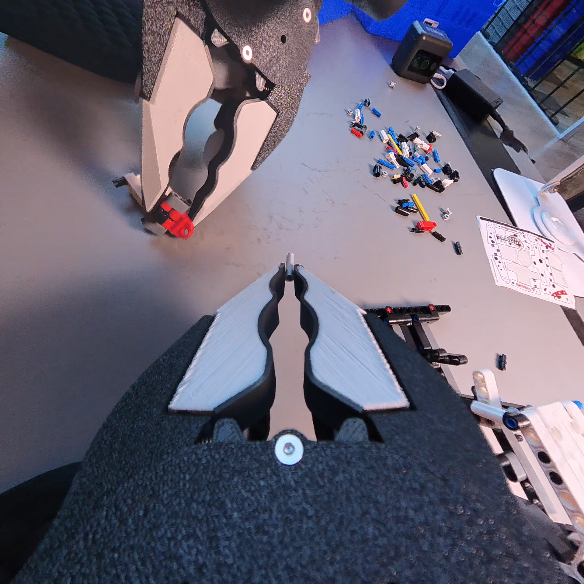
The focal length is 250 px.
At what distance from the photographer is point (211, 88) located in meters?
0.142

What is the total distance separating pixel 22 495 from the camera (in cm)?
10.7

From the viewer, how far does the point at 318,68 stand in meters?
0.362

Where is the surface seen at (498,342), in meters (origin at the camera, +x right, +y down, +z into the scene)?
(0.212, 0.052, 0.251)

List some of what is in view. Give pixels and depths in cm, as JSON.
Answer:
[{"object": "table", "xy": [300, 196], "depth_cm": 25.0}, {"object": "sticker sheet", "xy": [527, 262], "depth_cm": 32.0}]

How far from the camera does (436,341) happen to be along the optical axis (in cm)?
22.8

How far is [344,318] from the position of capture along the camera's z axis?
9.4 cm

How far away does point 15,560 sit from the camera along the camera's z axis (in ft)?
0.312

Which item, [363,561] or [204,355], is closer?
[363,561]

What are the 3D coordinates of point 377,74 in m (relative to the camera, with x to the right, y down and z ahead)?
(0.146, -0.368, 0.415)

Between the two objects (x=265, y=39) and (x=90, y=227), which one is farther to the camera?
(x=90, y=227)

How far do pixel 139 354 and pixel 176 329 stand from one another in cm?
2.5

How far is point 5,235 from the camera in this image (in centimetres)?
15.5

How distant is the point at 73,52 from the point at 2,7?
5.7 cm

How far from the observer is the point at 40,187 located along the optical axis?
0.174 m

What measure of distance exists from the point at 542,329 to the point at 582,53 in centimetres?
535.4

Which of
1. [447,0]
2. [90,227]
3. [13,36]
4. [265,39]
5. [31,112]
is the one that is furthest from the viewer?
[447,0]

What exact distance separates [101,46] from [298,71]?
0.669 feet
